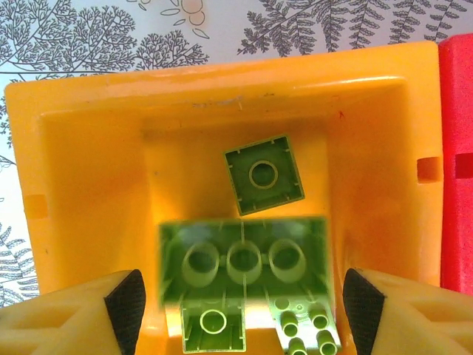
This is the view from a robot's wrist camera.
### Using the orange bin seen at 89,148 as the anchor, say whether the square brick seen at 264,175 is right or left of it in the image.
Right

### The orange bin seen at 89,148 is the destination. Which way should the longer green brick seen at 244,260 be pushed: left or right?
Left

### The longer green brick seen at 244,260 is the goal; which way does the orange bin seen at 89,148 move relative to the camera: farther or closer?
Farther

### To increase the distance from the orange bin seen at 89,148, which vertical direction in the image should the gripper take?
Down

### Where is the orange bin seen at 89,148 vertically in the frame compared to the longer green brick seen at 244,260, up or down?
Up

